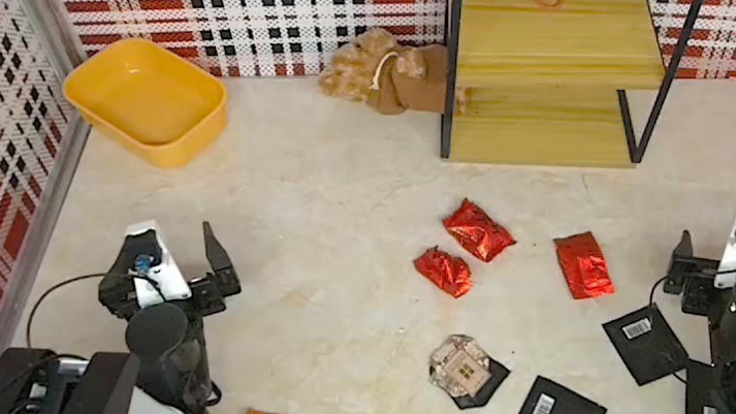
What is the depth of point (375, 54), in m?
1.15
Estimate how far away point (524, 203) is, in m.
1.09
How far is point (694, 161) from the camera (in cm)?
114.8
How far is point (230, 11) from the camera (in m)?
1.20
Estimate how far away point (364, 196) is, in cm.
109.3
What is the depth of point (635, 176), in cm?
112.7
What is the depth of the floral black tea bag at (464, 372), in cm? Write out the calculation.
Actual size ≈ 8.9 cm
Edges: (436, 347), (493, 396)
Size in the image = √((493 − 436)² + (396 − 347)²) = 75 px
Focal length ≈ 760 px
Distance = focal length × actual size ÷ size in the image = 760 × 8.9 ÷ 75 = 90.2 cm
